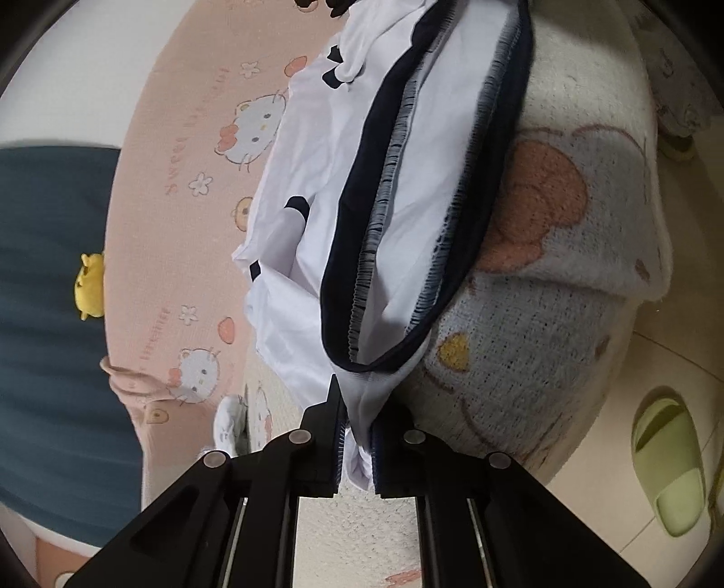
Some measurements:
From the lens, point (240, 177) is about 461 mm away.
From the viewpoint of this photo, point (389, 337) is 90 mm away.
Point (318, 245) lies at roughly 150 mm from the camera.
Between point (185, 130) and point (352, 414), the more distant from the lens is point (185, 130).
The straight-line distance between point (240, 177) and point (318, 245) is 434 mm.
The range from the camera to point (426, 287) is 80 mm.
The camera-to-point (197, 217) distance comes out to 488 mm.
